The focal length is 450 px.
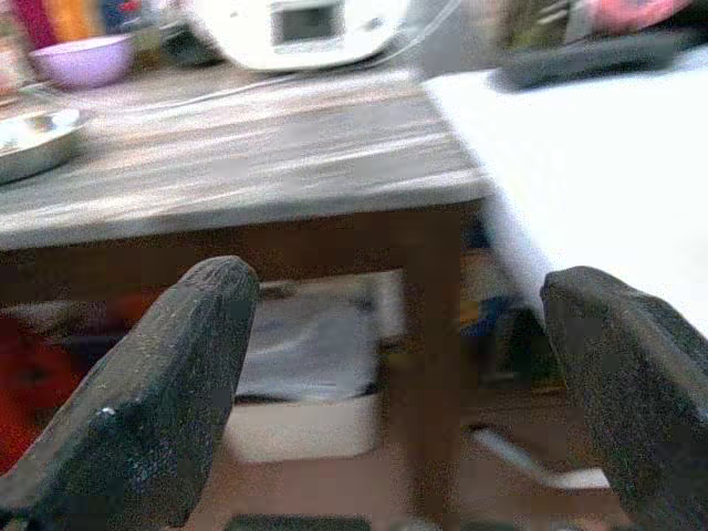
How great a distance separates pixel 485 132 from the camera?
1.331ft

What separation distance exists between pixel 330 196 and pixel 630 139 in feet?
0.803

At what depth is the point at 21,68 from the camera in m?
0.811

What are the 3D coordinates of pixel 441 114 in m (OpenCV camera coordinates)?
(0.093, -0.151, 0.463)

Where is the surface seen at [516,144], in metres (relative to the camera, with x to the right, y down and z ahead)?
(0.137, -0.096, 0.372)

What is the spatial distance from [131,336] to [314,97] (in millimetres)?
518

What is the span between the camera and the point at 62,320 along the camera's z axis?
39.24 inches

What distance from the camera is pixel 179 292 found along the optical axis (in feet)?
0.259

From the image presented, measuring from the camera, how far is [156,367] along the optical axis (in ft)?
0.205

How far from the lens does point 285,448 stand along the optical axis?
3.109 feet

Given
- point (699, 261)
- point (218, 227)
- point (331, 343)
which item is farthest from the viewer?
point (331, 343)

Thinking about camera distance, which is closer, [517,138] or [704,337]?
[704,337]

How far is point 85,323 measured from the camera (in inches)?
40.52

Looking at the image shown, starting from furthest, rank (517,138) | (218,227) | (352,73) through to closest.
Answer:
(352,73)
(517,138)
(218,227)

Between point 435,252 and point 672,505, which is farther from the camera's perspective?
point 435,252

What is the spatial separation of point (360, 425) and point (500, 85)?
0.667 m

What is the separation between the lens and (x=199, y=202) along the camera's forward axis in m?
0.328

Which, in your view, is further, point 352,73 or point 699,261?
point 352,73

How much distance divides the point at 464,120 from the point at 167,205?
0.286 m

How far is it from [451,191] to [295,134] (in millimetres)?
191

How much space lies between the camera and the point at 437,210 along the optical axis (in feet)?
1.049

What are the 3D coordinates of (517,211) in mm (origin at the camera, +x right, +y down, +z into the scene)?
(104, -30, 280)

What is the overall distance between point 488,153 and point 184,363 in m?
0.342
